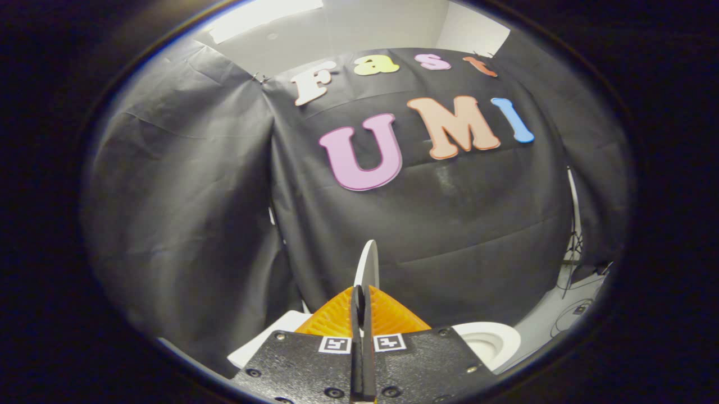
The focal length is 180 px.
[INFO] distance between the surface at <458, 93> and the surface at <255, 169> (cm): 98
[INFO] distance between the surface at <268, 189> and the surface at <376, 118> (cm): 56
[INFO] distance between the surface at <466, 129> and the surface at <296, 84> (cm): 101
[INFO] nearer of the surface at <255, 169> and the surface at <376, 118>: surface at <255, 169>
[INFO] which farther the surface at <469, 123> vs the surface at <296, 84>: surface at <296, 84>
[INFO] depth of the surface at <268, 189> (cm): 64
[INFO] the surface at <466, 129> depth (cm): 60
